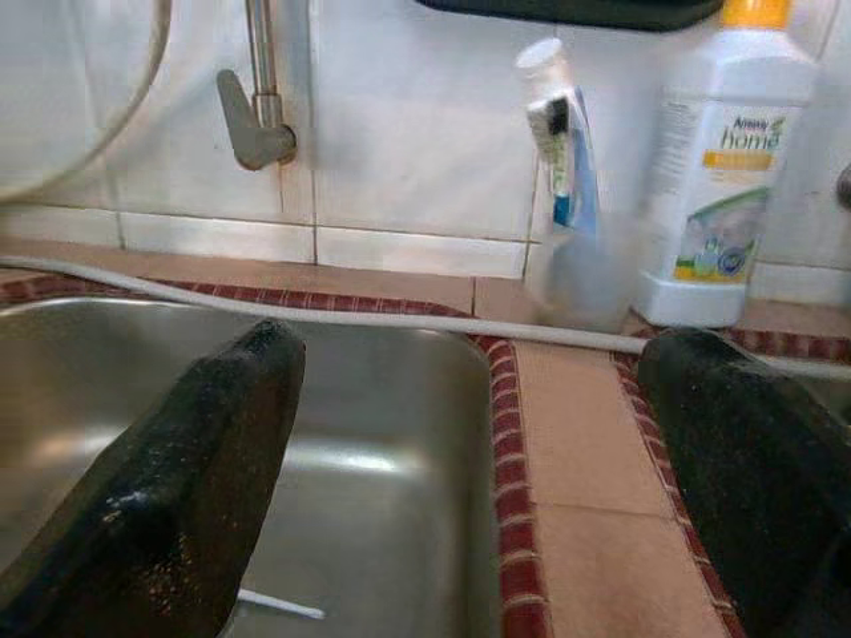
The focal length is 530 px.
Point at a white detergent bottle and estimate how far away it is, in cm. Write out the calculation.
Pixel: (737, 93)
Edges: (657, 141), (775, 179)
Span in pixels = sqrt((775 - 657)**2 + (179 - 141)**2) = 124 px
Physical span ~ 8.3 cm
Depth = focal length * physical span / span in pixels = 530 * 8.3 / 124 = 35.5 cm
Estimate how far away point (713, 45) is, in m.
0.349
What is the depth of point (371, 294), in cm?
44.9
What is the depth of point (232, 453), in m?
0.068
